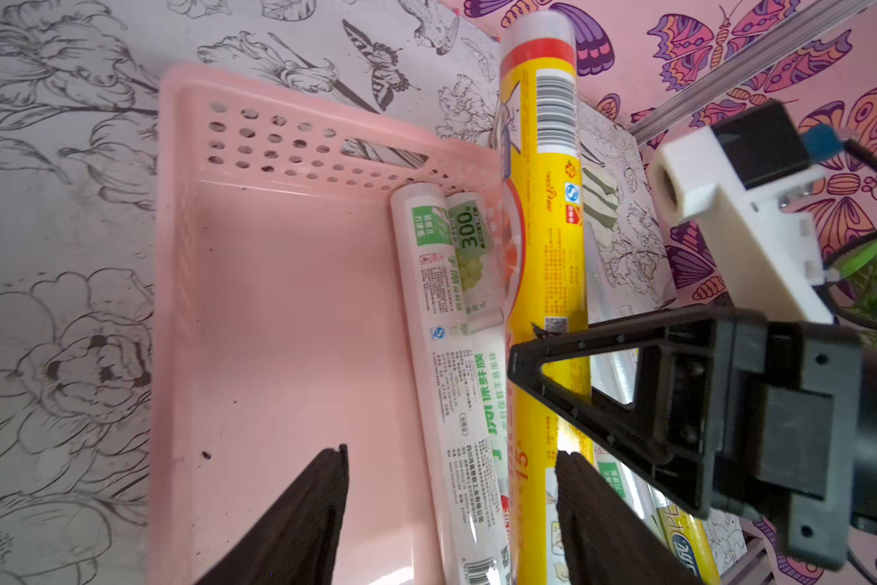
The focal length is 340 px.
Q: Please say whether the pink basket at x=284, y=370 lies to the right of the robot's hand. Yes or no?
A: No.
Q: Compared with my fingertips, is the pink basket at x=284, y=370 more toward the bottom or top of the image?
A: Top.
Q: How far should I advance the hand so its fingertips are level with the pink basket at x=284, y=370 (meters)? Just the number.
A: 0.112
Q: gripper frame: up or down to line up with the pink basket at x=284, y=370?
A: down
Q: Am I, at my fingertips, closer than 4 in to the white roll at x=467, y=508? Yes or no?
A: No.
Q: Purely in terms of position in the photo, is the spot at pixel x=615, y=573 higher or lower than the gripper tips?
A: Lower.
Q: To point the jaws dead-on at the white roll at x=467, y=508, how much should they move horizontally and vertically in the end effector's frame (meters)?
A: right: 0.009, down: 0.147
